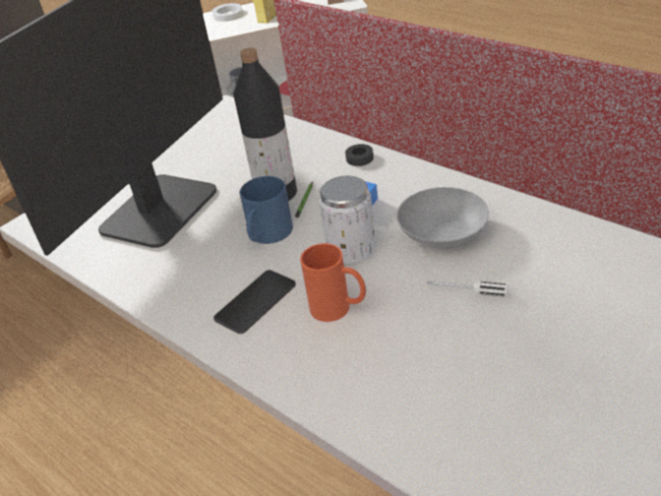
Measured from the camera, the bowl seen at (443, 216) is 139 centimeters away.
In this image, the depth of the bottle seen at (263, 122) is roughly 138 centimeters.
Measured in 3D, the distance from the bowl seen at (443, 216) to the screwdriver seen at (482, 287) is 23 centimeters.
